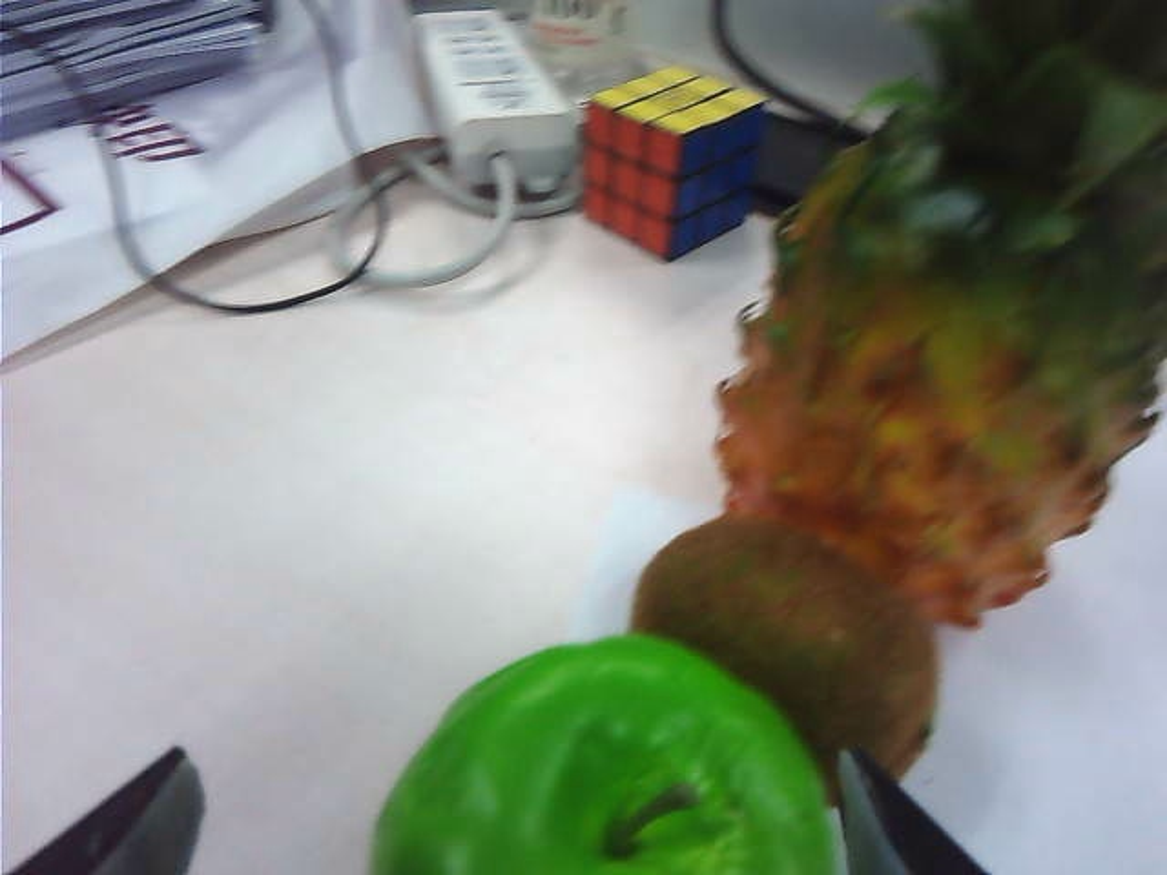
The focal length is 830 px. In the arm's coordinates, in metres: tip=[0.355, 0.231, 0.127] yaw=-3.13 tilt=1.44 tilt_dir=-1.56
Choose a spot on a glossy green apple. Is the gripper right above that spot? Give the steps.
Glossy green apple: pixel (611, 768)
Where the gripper would land: below the image
Offset right in the image ~ 0.012 m
Offset up in the image ~ 0.018 m
Image right, in the arm's axes = (cos(yaw), sin(yaw)) = (cos(-3.13), sin(-3.13)) = (-1.000, -0.012)
Image up, in the arm's axes = (-sin(yaw), cos(yaw)) = (0.012, -1.000)
Move = offset right * image right + offset up * image up = 0.012 * (-1.000, -0.012) + 0.018 * (0.012, -1.000) = (-0.012, -0.018) m
Goal = tip + move = (0.355, 0.231) + (-0.012, -0.018) = (0.343, 0.213) m
Length of the move = sqrt((-0.012)**2 + (-0.018)**2) = 0.022 m
Lined up (within 0.02 m)? 0.022 >= 0.02, so no
